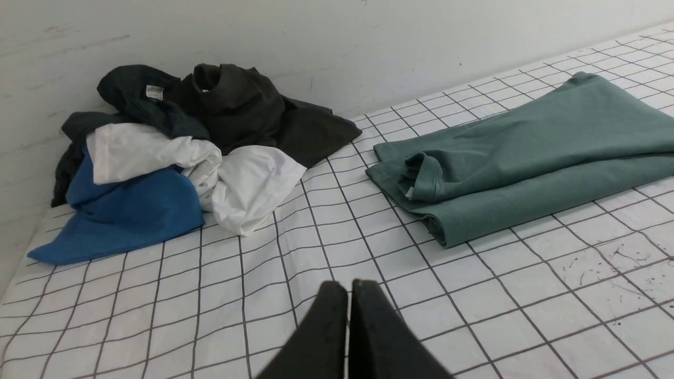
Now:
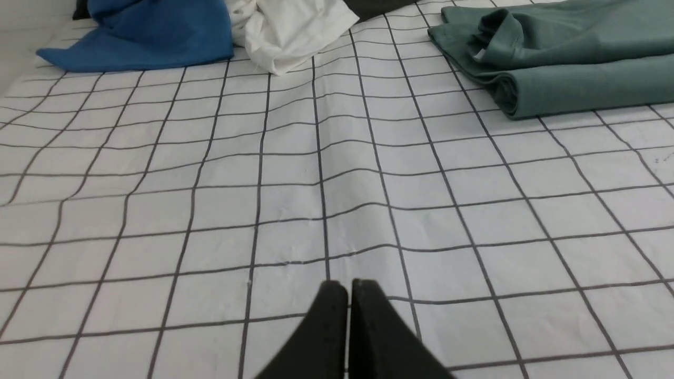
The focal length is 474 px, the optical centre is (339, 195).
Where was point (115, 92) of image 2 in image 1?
[105, 279]
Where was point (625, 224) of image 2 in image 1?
[546, 335]
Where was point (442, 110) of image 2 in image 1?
[389, 248]
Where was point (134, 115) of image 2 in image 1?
[126, 301]
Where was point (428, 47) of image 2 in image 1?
[368, 185]
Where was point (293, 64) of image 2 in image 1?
[258, 223]
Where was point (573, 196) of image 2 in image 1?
[504, 315]
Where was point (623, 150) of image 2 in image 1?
[536, 263]
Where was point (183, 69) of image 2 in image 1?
[162, 244]
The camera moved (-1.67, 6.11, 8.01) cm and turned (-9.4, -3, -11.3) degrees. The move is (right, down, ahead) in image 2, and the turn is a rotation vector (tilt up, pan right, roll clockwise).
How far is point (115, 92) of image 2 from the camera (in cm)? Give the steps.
Same point in image 1: (105, 279)
Lens distortion: small
Without the rotation = (105, 279) rotated by (9.4, 3, 11.3) degrees = (133, 156)
Shift in y = 156 - 92 = 64 px
Pixels from centre = 156 - 195 = -39 px
Depth = (focal length · move down - pixels from centre · move ahead) / shift = (474 · 6.11 - (-39) · 8.01) / 64 = (2896.14 - (-312.39)) / 64 = 3208.53 / 64 = 50.1 cm
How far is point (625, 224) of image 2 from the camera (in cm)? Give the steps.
Same point in image 1: (546, 335)
Lens distortion: small
Without the rotation = (546, 335) rotated by (9.4, 3, 11.3) degrees = (543, 295)
Shift in x = 543 - 625 = -82 px
Pixels from centre = 543 - 339 = 204 px
Depth = (focal length · move right - pixels from centre · move ahead) / shift = (474 · (-1.67) - 204 · 8.01) / (-82) = (-791.58 - 1634.04) / (-82) = -2425.62 / (-82) = 29.6 cm
